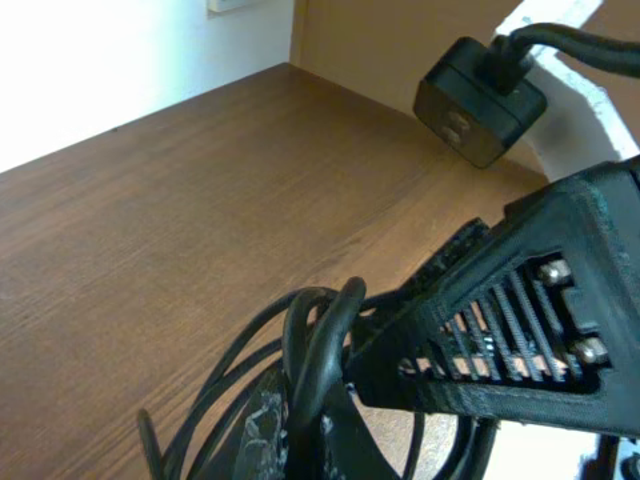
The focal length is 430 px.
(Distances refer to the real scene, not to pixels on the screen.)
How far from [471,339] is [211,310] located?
368 mm

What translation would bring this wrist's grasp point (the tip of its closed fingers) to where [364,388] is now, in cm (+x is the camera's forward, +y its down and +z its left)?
(3.5, 1.1, -1.6)

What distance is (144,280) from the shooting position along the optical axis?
46.8cm

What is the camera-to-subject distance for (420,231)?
0.601m

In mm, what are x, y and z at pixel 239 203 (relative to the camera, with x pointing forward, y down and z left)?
(586, -50, 110)

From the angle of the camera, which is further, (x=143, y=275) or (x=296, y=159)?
(x=296, y=159)

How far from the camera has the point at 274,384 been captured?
82 millimetres

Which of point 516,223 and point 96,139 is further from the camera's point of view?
point 96,139

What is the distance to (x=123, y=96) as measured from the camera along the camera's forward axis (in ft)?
2.160

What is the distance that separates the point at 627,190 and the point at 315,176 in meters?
0.561

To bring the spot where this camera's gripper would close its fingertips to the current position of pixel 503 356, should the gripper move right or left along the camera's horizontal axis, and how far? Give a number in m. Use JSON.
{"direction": "right", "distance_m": 0.053}

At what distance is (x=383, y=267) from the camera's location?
0.537 m

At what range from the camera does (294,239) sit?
549 mm

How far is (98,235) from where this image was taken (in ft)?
1.655

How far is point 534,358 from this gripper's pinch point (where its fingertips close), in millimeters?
66

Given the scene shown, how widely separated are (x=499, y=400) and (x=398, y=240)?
1.537ft

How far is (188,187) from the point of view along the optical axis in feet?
1.947

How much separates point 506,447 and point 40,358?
432 millimetres

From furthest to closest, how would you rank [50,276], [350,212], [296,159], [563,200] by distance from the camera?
[296,159]
[350,212]
[50,276]
[563,200]

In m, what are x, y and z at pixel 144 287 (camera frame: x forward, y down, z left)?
(0.460, 0.051, 0.189)

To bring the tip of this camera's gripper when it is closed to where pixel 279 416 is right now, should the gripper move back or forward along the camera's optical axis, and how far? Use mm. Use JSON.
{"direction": "back", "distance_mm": 24}

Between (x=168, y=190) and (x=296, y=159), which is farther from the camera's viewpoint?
(x=296, y=159)

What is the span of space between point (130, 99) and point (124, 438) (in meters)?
0.517

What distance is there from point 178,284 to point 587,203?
0.430 m

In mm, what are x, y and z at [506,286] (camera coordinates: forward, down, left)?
(119, 13, -51)

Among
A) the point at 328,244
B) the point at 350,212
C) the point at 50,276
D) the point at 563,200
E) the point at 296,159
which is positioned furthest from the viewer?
the point at 296,159

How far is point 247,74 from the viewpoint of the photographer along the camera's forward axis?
34.36 inches
